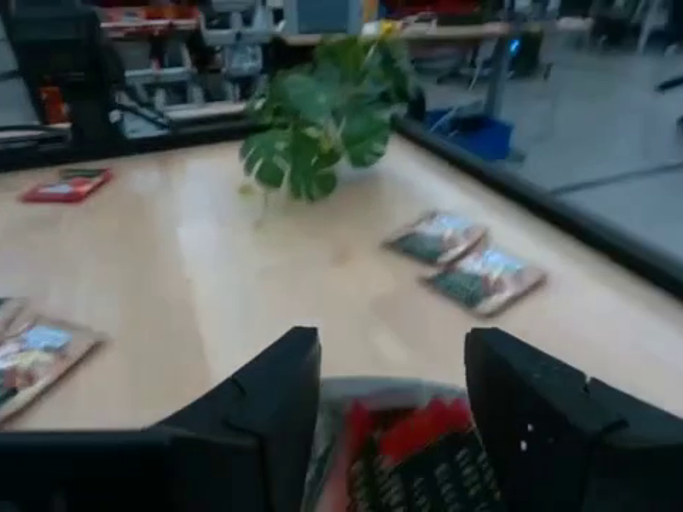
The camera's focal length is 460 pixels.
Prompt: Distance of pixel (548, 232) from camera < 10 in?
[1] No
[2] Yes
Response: 1

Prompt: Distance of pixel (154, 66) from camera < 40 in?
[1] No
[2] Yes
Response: 1

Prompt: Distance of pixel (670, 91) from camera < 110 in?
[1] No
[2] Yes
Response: 1

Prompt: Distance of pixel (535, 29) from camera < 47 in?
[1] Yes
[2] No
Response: 2

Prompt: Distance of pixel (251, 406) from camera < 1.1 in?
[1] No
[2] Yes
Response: 1

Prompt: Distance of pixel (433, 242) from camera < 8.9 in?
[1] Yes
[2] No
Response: 2

